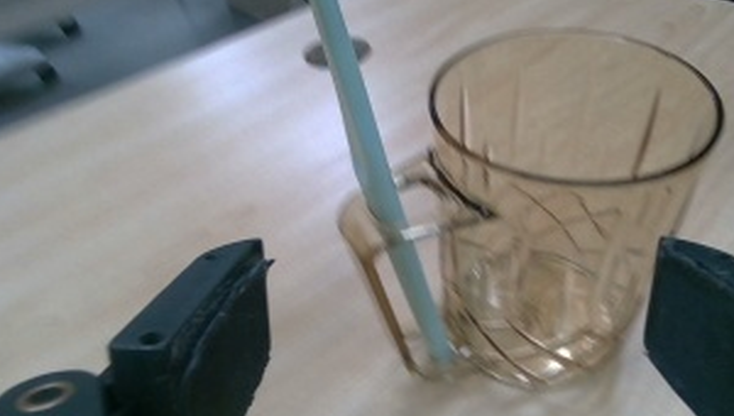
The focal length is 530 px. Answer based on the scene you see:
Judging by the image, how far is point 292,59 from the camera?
15.53 inches

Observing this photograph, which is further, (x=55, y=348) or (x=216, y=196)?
(x=216, y=196)

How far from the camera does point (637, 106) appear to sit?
0.542 ft

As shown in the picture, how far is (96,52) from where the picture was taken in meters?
1.78

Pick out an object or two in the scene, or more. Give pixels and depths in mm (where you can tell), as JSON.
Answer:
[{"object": "toothbrush", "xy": [373, 152]}, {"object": "mug", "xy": [578, 192], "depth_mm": 119}]

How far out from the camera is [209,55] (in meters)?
0.41

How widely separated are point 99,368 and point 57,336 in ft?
0.10

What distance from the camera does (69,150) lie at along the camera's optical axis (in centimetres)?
33.6

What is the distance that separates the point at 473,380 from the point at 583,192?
0.323 feet

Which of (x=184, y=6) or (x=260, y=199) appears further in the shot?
(x=184, y=6)

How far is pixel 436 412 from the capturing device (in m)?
0.18

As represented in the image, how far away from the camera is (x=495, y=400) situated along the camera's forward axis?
0.18 meters

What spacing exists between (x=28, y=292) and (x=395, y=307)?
0.17 meters

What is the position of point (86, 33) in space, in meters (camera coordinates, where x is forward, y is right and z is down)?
(1.907, -0.958, -0.598)

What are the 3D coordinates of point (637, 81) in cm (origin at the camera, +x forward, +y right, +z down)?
(16.3, 8.5, -4.0)

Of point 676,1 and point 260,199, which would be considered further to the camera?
point 676,1

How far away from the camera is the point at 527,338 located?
170mm

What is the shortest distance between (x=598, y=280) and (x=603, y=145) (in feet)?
0.20
